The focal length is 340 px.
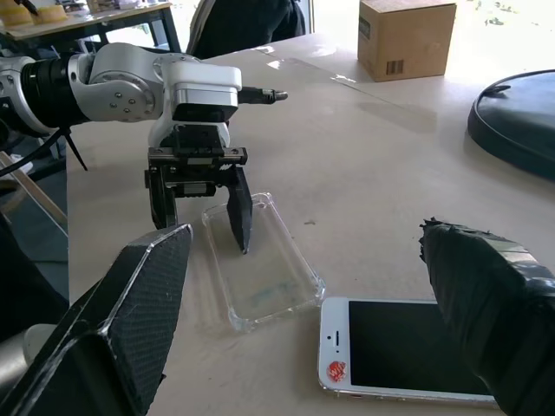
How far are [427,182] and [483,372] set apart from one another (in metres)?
0.251

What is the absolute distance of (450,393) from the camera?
16.8 centimetres

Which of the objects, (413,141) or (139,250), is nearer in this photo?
(139,250)

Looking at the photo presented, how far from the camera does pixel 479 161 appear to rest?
31.5 centimetres

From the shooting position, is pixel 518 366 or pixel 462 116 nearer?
pixel 518 366

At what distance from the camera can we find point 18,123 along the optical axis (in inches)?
11.91

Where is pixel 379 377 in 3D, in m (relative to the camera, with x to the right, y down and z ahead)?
(0.055, 0.089, 0.177)

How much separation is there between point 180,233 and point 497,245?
7.8 centimetres

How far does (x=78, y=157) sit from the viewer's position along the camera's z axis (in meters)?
0.418

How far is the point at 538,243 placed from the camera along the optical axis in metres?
0.229

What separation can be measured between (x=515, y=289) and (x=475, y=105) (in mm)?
357

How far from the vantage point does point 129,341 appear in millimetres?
63

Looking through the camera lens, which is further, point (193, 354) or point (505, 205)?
point (505, 205)

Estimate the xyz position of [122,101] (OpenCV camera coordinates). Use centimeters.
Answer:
(-12.9, -8.9, 29.0)

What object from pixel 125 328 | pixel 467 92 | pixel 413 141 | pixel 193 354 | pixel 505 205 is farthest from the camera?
pixel 467 92

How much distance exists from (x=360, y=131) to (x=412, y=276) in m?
0.212

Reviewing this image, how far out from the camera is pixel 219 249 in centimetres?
27.2

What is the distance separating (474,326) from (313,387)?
0.424 feet

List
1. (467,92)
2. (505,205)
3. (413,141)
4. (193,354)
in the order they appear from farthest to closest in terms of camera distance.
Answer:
1. (467,92)
2. (413,141)
3. (505,205)
4. (193,354)

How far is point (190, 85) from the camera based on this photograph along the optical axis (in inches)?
9.04

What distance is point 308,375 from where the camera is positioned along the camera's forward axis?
186mm

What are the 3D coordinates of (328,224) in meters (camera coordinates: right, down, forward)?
(0.044, 0.014, 0.279)
